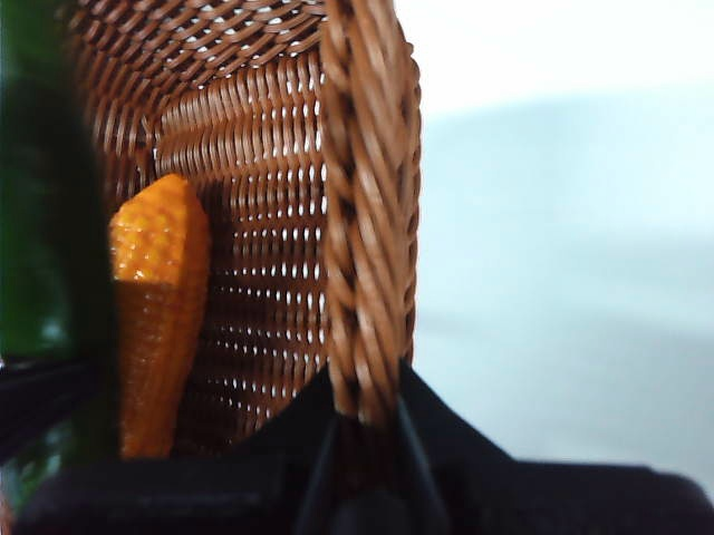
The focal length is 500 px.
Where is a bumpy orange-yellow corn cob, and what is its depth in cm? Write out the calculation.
Location: (160, 227)
Edges: (156, 180), (171, 447)
Apparent span = √((171 - 156)² + (447 - 180)²) = 267 px
True span ≈ 11.1 cm
Distance from the camera = focal length × true span / apparent span = 500 × 11.1 / 267 = 20.8 cm
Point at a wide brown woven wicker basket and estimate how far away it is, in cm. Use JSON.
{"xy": [281, 103], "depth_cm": 20.0}
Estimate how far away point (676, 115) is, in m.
0.286
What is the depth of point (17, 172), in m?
0.137
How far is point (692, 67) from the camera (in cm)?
29.1
